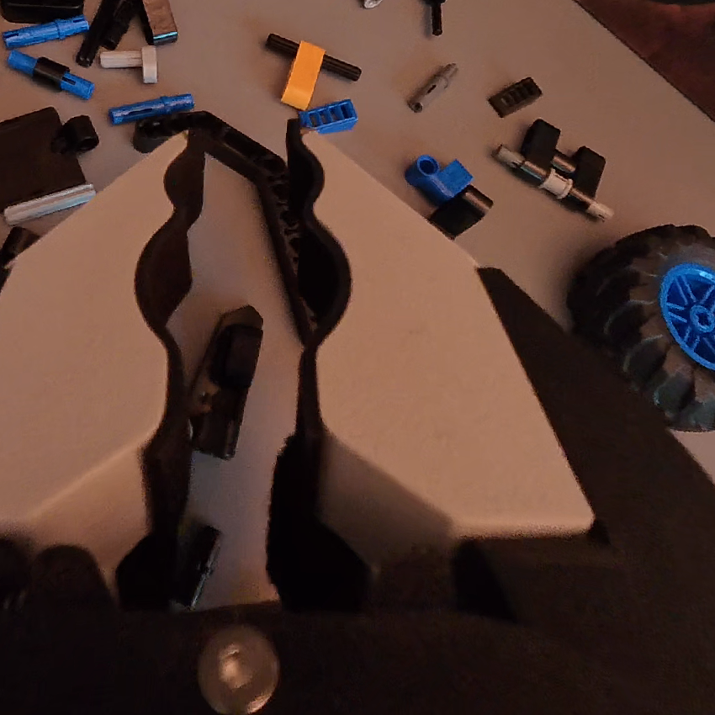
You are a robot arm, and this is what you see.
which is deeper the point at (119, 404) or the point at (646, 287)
I think the point at (646, 287).

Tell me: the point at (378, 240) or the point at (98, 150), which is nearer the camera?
The point at (378, 240) is nearer.

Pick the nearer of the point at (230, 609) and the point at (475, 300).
It's the point at (475, 300).

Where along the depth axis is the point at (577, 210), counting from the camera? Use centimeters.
The depth is 22.8 cm.

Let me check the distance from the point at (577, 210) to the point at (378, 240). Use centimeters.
14.8 cm or so.

